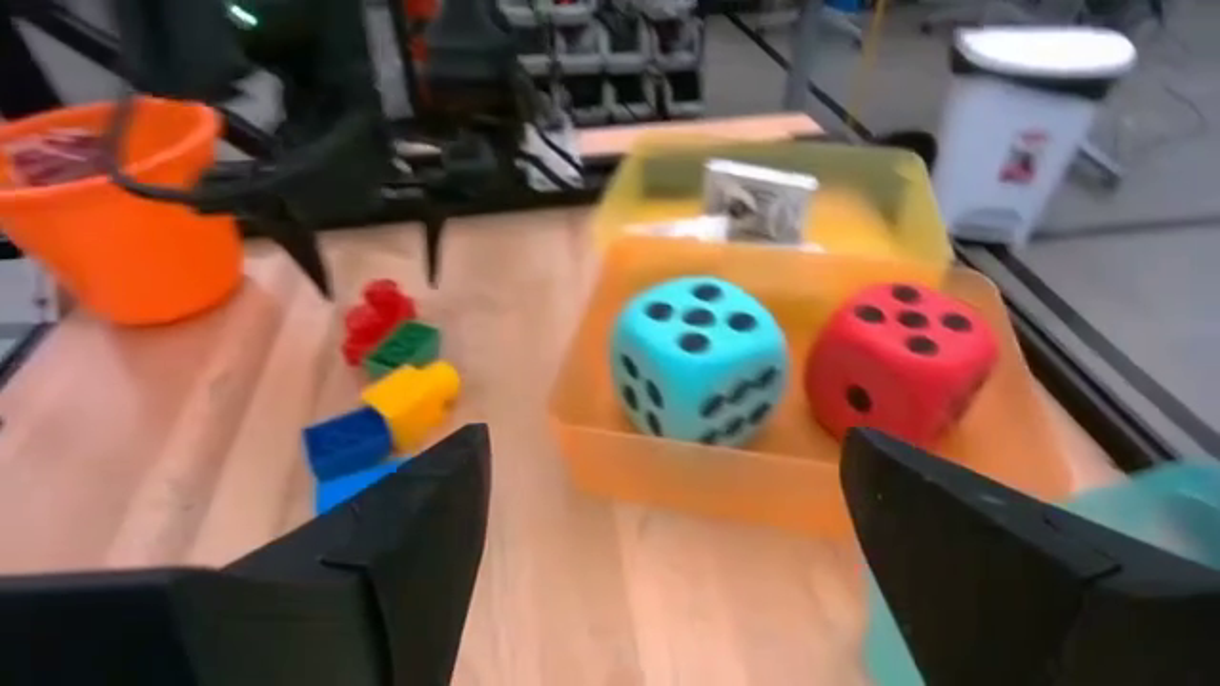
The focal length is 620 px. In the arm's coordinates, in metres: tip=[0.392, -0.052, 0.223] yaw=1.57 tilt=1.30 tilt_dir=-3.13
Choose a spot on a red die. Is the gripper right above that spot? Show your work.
Red die: pixel (898, 359)
Spot straight below the gripper: below the image
Error right in the image ≈ 0.134 m
Error up in the image ≈ 0.178 m
Image right, in the arm's axes = (cos(yaw), sin(yaw)) = (cos(1.57), sin(1.57)) = (0.001, 1.000)
Image up, in the arm's axes = (-sin(yaw), cos(yaw)) = (-1.000, 0.001)
Move = error right × image right + error up × image up = 0.134 × (0.001, 1.000) + 0.178 × (-1.000, 0.001) = (-0.178, 0.134) m
New position = tip + move = (0.392, -0.052) + (-0.178, 0.134) = (0.214, 0.082) m
Length of the move = √((-0.178)² + 0.134²) = 0.223 m
Lined up (within 0.02 m)? 0.223 ≥ 0.02, so no
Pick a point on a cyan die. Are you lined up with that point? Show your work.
Cyan die: pixel (696, 359)
Spot straight below the gripper: below the image
Error right in the image ≈ 0.029 m
Error up in the image ≈ 0.177 m
Image right, in the arm's axes = (cos(yaw), sin(yaw)) = (cos(1.57), sin(1.57)) = (0.001, 1.000)
Image up, in the arm's axes = (-sin(yaw), cos(yaw)) = (-1.000, 0.001)
Move = error right × image right + error up × image up = 0.029 × (0.001, 1.000) + 0.177 × (-1.000, 0.001) = (-0.177, 0.029) m
New position = tip + move = (0.392, -0.052) + (-0.177, 0.029) = (0.215, -0.023) m
Length of the move = √((-0.177)² + 0.029²) = 0.179 m
Lined up (within 0.02 m)? 0.179 ≥ 0.02, so no
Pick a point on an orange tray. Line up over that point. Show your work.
Orange tray: pixel (765, 475)
Spot straight below the gripper: below the image
Error right in the image ≈ 0.059 m
Error up in the image ≈ 0.128 m
Image right, in the arm's axes = (cos(yaw), sin(yaw)) = (cos(1.57), sin(1.57)) = (0.001, 1.000)
Image up, in the arm's axes = (-sin(yaw), cos(yaw)) = (-1.000, 0.001)
Move = error right × image right + error up × image up = 0.059 × (0.001, 1.000) + 0.128 × (-1.000, 0.001) = (-0.128, 0.059) m
New position = tip + move = (0.392, -0.052) + (-0.128, 0.059) = (0.264, 0.007) m
Length of the move = √((-0.128)² + 0.059²) = 0.141 m
Lined up to begin with (within 0.02 m)? 0.141 ≥ 0.02, so no
